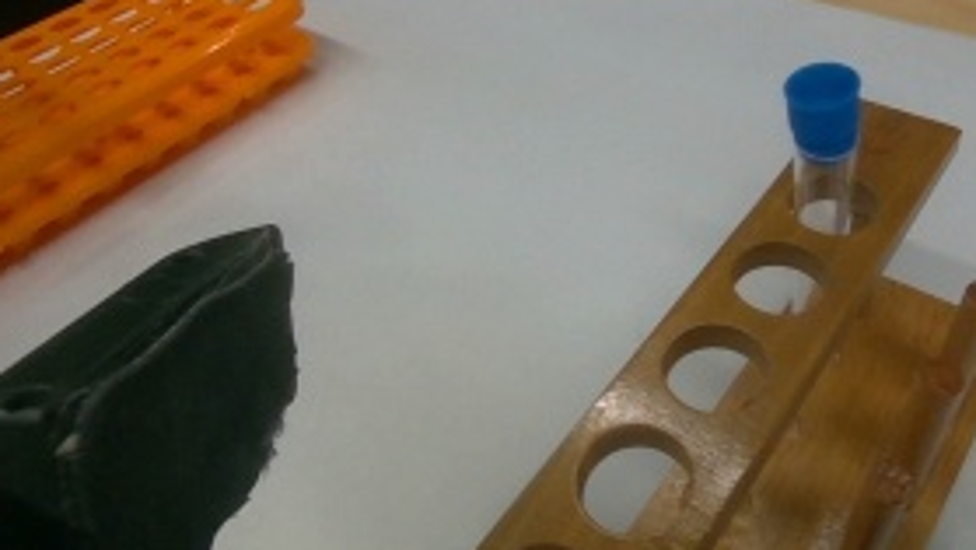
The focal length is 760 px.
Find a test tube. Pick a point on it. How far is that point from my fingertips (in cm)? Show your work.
Where the fingertips would meet: pixel (643, 257), depth ≈ 11.2 cm
Test tube: pixel (823, 85), depth ≈ 16.5 cm
Ahead = object depth - fingertip depth = 16.5 - 11.2 = 5.3 cm
Right of the fingertips ≈ 4.3 cm
Down from the fingertips ≈ -3.4 cm
Straight-line distance = √(ahead² + right² + down²) = √(5.3² + 4.3² + (-3.4)²) = 7.6 cm
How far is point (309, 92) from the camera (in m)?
0.428
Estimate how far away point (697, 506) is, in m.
0.142
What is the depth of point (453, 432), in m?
0.258
